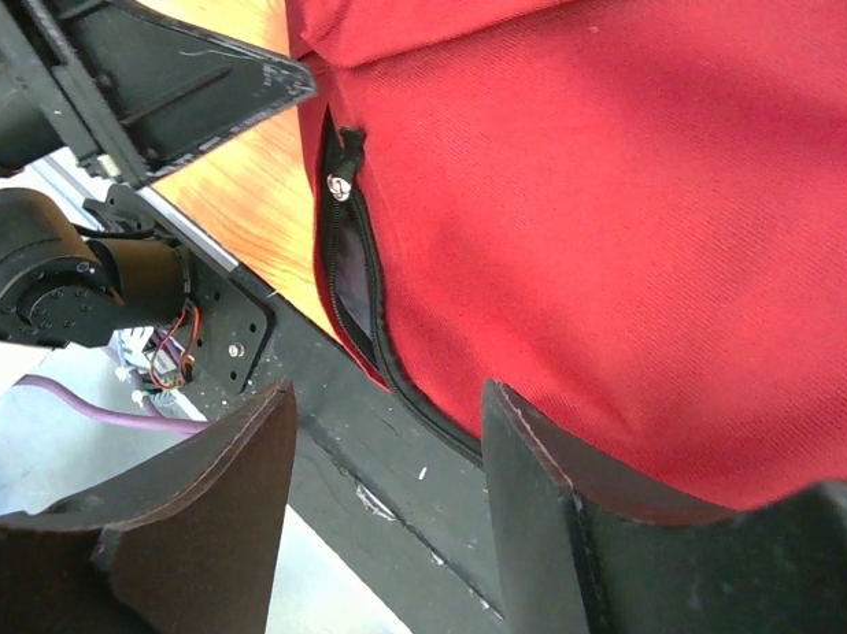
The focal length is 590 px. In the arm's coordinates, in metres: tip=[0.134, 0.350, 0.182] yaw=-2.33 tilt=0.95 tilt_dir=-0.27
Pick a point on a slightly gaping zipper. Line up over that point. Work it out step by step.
Slightly gaping zipper: pixel (354, 274)
Going straight down, the gripper lands at: (505, 355)
Offset right in the image ≈ -0.087 m
Offset up in the image ≈ 0.032 m
Image right, in the arm's axes = (cos(yaw), sin(yaw)) = (cos(-2.33), sin(-2.33)) = (-0.688, -0.725)
Image up, in the arm's axes = (-sin(yaw), cos(yaw)) = (0.725, -0.688)
Move = offset right × image right + offset up × image up = -0.087 × (-0.688, -0.725) + 0.032 × (0.725, -0.688) = (0.083, 0.041) m
Target = tip + move = (0.134, 0.350) + (0.083, 0.041) = (0.217, 0.391) m
Length of the move = √(0.083² + 0.041²) = 0.093 m
Already lined up (within 0.02 m)? 0.093 ≥ 0.02, so no
